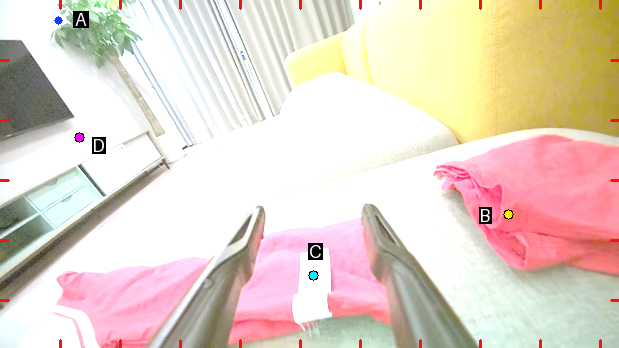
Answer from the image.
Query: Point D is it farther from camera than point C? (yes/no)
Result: Yes.
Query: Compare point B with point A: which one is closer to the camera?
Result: That's point B.
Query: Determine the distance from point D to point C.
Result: ~308.4 cm
